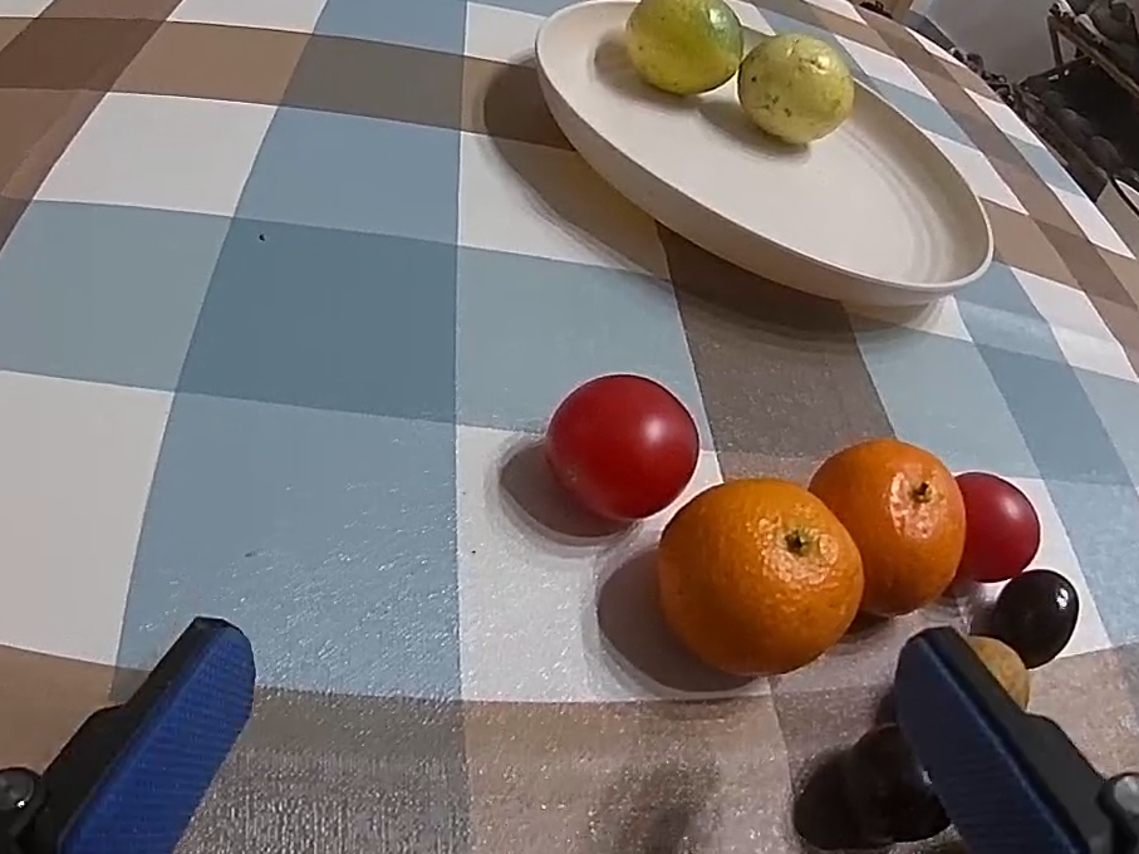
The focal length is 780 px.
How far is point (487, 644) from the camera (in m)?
0.149
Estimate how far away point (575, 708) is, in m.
0.145
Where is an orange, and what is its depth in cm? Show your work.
Pixel: (759, 570)
Endpoints: (687, 646), (825, 507)
Size in the image = √((825 − 687)² + (646 − 507)²) = 196 px
Real size ≈ 3.9 cm
Distance = focal length × real size / size in the image = 780 × 3.9 / 196 = 15.5 cm
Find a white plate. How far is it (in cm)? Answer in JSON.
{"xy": [870, 219], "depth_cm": 30.5}
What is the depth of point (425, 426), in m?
0.180
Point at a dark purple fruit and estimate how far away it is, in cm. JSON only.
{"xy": [1031, 616], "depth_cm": 17.1}
